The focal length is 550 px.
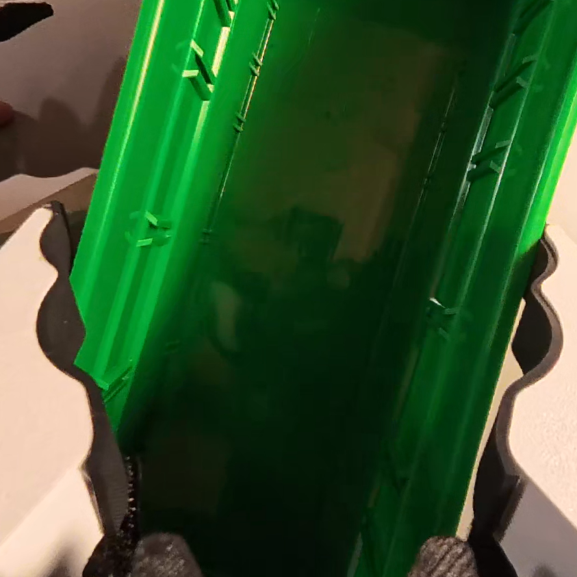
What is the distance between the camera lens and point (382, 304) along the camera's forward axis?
21.1cm

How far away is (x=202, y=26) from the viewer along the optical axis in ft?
0.491

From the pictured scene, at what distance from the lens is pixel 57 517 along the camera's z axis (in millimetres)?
67

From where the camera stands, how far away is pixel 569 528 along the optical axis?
2.54 inches

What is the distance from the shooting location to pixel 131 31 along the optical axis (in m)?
0.287

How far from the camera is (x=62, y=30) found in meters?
0.291

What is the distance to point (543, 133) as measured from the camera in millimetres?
124

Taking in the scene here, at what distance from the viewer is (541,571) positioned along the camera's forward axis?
6.9cm
